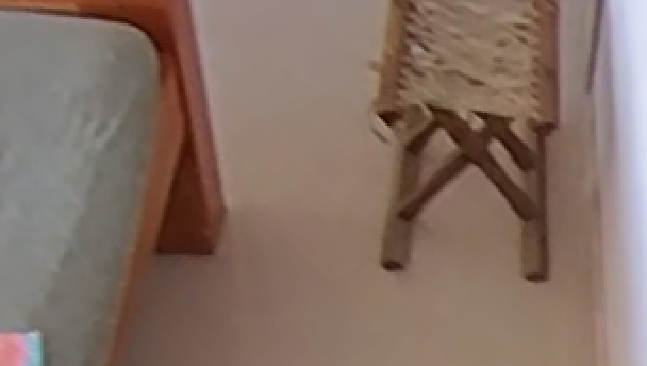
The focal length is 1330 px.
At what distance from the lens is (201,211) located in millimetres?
1596

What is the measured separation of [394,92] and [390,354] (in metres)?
0.466

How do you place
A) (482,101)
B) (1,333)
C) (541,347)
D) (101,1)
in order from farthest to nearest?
(541,347)
(482,101)
(101,1)
(1,333)

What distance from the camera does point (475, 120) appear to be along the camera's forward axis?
5.463 feet

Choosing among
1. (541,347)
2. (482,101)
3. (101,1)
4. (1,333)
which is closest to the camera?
(1,333)

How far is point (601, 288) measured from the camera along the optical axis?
5.819ft

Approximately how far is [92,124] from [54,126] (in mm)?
36

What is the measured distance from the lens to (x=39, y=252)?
122.9cm

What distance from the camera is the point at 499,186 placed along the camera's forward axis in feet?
5.676

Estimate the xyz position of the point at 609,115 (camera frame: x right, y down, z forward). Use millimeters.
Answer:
(394, -92, 1797)

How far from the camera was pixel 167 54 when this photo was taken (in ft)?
4.767

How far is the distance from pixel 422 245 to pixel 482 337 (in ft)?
0.507

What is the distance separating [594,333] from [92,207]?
79.7cm

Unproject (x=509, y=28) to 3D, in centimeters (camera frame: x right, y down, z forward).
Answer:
(23.4, -19.4, 165.2)

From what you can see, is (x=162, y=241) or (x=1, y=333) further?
(x=162, y=241)

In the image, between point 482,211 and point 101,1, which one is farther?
point 482,211

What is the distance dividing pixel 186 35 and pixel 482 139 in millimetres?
424

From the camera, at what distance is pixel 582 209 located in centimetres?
180.9

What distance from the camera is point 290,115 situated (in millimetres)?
2022

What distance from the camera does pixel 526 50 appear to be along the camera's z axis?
5.387 ft

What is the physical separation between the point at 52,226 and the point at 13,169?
0.221 ft

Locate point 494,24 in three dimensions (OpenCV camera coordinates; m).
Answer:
(0.217, -0.201, 1.663)

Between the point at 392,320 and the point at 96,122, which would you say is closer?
the point at 96,122
